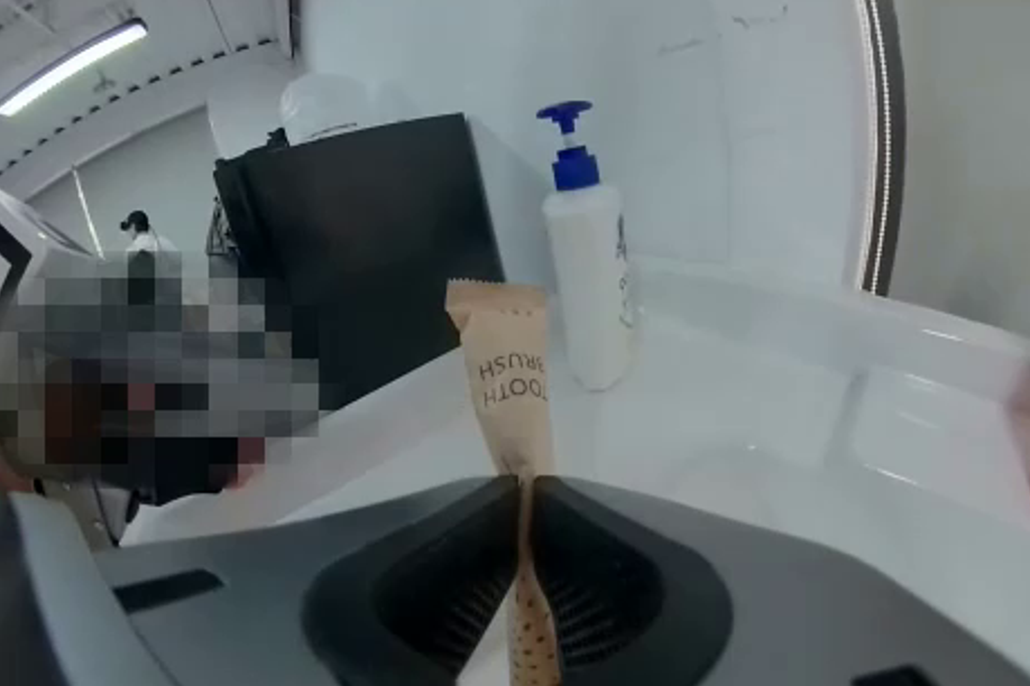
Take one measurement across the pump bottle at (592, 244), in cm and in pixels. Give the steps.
Real size ≈ 4.7 cm
Opposite edges: (550, 250), (621, 240)
Apparent size = √((621 - 550)² + (250 - 240)²) = 72 px
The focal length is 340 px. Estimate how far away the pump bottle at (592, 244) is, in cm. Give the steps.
Distance = focal length × real size / apparent size = 340 × 4.7 / 72 = 22.2 cm
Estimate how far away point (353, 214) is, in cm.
46.9
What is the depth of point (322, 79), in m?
0.740
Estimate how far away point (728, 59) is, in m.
0.205
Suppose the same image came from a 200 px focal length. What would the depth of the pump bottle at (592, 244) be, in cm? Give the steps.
Distance = focal length × real size / apparent size = 200 × 4.7 / 72 = 13.1 cm
